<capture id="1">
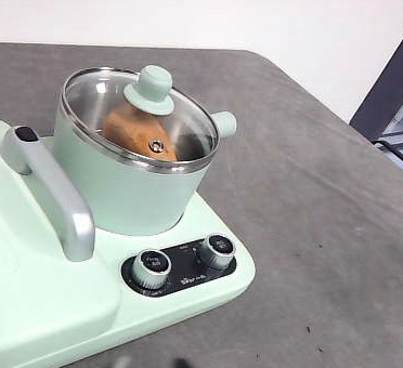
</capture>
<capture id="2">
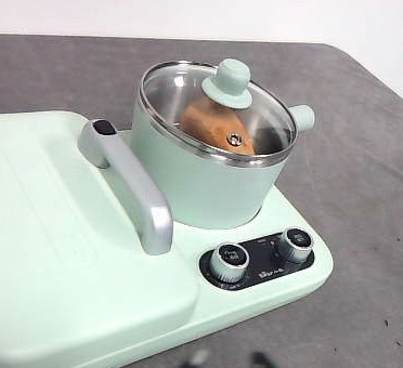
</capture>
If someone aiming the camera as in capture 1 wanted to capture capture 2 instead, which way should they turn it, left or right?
left

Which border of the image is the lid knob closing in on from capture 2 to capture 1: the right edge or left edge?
left edge

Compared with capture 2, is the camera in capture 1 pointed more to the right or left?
right

